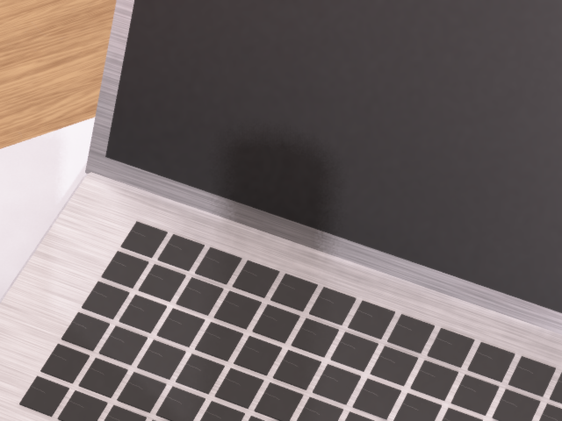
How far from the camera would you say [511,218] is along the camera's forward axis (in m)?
0.952

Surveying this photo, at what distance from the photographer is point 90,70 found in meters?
2.024

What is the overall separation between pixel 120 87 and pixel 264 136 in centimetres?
7.4

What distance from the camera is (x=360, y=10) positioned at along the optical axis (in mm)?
953

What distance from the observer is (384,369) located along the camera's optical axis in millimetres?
948

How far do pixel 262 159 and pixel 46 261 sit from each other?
0.360 feet

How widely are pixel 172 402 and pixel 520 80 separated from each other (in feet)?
0.672

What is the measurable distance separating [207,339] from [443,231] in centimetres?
11.5

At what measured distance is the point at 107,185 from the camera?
40.19 inches

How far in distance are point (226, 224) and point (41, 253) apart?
0.086m

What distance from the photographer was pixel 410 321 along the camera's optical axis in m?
0.964

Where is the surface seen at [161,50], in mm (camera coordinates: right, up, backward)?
(-55, 73, -995)

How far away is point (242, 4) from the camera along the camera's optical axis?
3.195 ft

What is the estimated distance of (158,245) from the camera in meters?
0.996

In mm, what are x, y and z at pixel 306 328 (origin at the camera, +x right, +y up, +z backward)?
(11, -52, -964)

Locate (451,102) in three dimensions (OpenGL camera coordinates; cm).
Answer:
(7.5, 4.7, -94.8)

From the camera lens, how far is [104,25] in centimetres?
206.1
